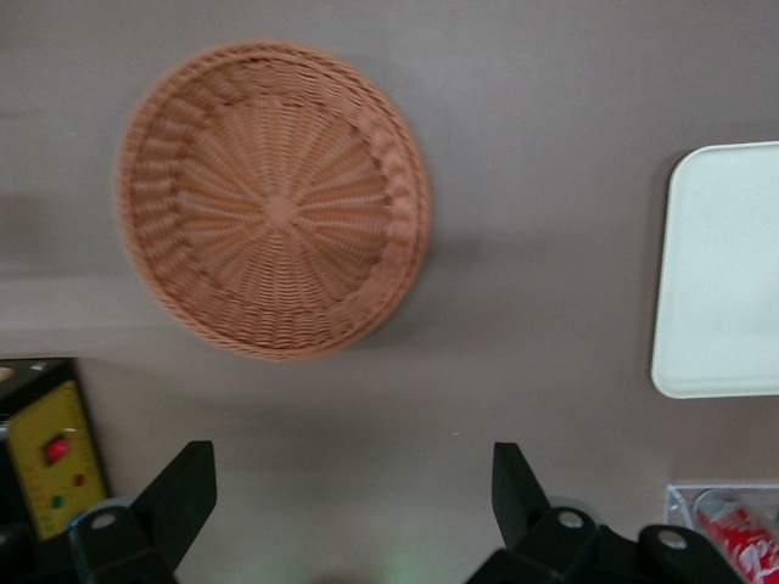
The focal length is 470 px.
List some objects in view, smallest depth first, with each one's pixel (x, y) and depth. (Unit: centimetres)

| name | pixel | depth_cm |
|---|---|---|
| round wicker basket | [274, 200] | 47.8 |
| red soda can | [745, 538] | 49.4 |
| white plastic tray | [717, 329] | 49.5 |
| yellow and black box | [51, 471] | 50.9 |

